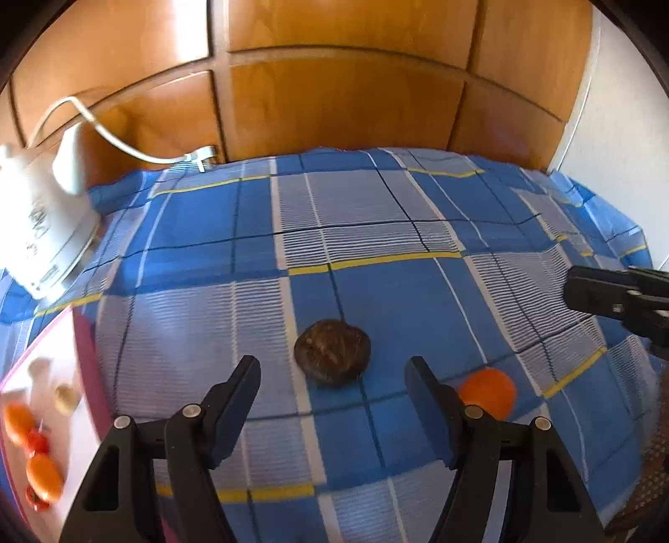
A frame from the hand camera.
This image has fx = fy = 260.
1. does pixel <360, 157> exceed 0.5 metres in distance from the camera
nope
